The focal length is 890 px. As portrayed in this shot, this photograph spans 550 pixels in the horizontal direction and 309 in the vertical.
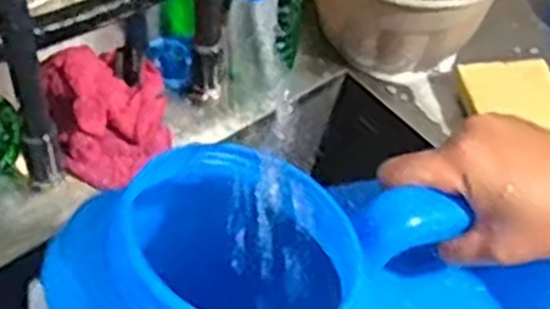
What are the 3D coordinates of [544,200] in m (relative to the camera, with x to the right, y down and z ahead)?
(0.132, 0.022, 0.434)

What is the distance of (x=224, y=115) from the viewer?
753 millimetres

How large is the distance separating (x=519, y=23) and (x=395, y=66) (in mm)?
153

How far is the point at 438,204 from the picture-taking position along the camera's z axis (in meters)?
0.453

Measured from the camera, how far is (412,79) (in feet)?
2.483

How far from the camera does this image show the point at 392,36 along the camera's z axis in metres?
0.716

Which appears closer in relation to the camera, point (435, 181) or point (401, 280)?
point (435, 181)

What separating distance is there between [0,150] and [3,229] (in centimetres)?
6.4

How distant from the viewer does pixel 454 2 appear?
0.667 m

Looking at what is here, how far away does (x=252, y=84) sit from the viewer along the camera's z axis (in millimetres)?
748

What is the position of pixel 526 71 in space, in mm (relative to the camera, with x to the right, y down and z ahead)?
(207, -69, 735)

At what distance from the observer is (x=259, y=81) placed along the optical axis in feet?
2.453

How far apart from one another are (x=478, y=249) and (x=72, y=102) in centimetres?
34.0

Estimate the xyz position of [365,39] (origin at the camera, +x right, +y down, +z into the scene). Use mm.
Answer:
(74, -94, 731)

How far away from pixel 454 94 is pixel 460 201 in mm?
292

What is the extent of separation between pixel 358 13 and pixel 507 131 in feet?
0.884

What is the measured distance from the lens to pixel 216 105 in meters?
0.750

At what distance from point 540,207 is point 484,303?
0.094 metres

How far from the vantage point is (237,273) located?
419 millimetres
